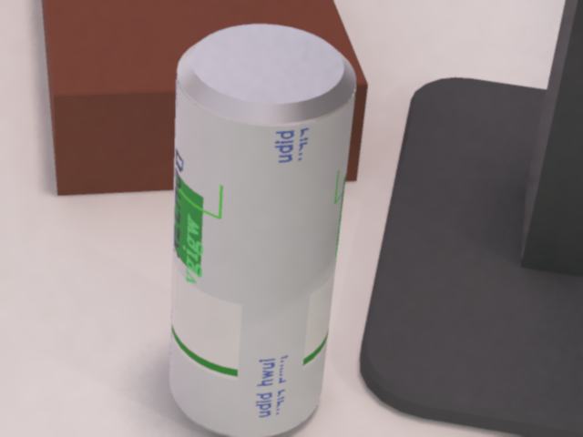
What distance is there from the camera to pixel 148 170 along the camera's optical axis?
1.906ft

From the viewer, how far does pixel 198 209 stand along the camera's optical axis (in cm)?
42.7

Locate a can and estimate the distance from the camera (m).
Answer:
(256, 225), 0.421 m

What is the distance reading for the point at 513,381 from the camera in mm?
498

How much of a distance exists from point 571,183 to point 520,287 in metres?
0.045

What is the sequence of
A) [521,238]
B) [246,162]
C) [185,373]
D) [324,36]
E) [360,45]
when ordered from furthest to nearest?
[360,45] > [324,36] > [521,238] > [185,373] > [246,162]

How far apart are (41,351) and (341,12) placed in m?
0.286

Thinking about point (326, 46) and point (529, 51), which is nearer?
point (326, 46)

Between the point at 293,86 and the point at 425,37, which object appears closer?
the point at 293,86

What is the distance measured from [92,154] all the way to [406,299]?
5.56 inches

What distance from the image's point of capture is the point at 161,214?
1.892ft

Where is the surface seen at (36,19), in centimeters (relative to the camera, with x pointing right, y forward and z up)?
(-12.4, 69.4, 9.7)

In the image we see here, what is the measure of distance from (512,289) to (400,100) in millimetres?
149

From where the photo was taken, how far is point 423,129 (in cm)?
62.2

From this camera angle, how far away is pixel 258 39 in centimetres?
42.8

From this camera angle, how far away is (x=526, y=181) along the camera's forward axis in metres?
0.596

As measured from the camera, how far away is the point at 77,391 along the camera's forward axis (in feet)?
1.617

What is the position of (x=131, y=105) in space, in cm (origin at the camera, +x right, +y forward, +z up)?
(-6.3, 56.1, 4.5)
